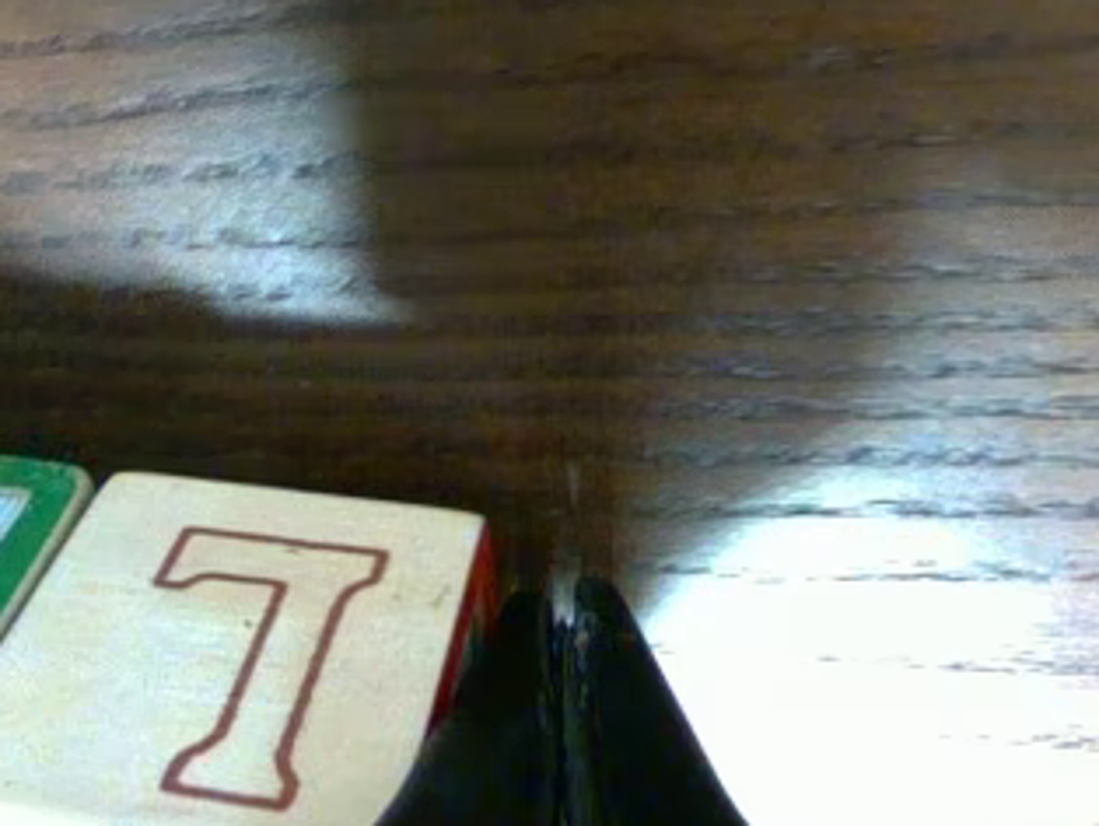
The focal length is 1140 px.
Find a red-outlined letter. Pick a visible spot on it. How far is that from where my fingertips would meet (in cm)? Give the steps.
Where the fingertips would meet: at (533, 685), depth ~ 9.5 cm
Red-outlined letter: at (232, 768), depth ~ 7.2 cm
Forward = object depth - fingertip depth = 7.2 - 9.5 = -2.3 cm
Right of the fingertips ~ -1.9 cm
Down from the fingertips ~ -0.3 cm
Total distance = sqrt(forward**2 + right**2 + down**2) = sqrt((-2.3)**2 + (-1.9)**2 + (-0.3)**2) = 3.0 cm
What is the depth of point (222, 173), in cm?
8.4
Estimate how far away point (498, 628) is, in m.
0.086
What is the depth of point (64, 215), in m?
0.087
